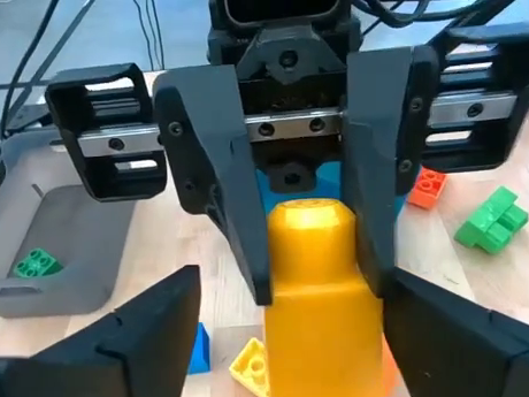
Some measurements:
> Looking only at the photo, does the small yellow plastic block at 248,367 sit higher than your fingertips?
No
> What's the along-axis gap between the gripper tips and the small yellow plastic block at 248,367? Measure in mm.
132 mm
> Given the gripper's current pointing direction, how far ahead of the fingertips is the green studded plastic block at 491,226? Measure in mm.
223 mm
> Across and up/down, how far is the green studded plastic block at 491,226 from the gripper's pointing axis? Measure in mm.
Right: 214 mm, down: 75 mm
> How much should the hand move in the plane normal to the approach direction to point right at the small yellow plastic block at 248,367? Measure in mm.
Left: 12 mm, down: 156 mm
